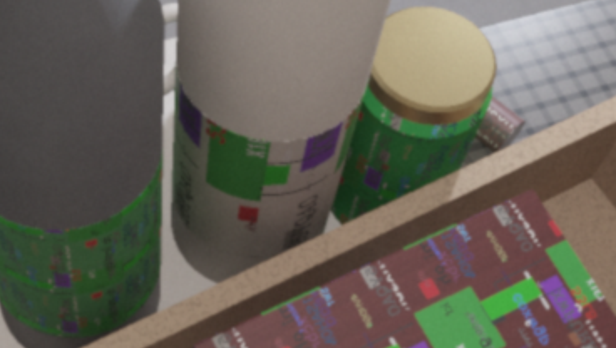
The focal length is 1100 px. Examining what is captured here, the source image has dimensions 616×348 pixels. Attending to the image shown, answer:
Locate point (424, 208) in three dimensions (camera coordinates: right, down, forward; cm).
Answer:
(5.8, 1.7, 56.3)

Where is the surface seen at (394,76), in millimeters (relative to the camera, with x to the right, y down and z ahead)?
(40, -46, 524)

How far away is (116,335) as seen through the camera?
50.8 cm

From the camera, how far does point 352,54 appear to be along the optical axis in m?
0.440

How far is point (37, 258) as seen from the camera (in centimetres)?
46.6

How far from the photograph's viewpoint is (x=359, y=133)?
0.558m

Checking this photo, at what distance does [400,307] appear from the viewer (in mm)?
465

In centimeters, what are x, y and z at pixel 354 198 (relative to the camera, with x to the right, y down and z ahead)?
(2.5, 1.3, 60.1)

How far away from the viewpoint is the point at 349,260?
1.834ft

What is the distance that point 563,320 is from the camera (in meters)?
0.481

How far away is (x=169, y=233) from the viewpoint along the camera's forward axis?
2.039ft

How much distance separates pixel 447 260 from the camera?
0.480 metres
